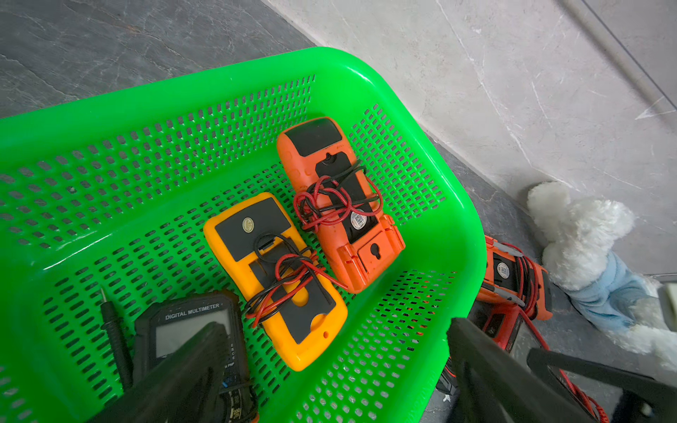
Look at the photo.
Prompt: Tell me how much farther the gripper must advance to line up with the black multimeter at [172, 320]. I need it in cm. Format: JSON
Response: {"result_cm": 4.6}

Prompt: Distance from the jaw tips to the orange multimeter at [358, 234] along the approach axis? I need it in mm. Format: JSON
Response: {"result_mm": 143}

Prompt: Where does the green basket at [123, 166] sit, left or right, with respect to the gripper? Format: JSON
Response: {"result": "left"}

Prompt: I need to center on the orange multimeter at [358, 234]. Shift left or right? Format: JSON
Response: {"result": "right"}

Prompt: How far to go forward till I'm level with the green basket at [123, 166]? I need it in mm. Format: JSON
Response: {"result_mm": 99}

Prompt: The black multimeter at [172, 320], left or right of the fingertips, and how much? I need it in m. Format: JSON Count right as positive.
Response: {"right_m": -0.111}

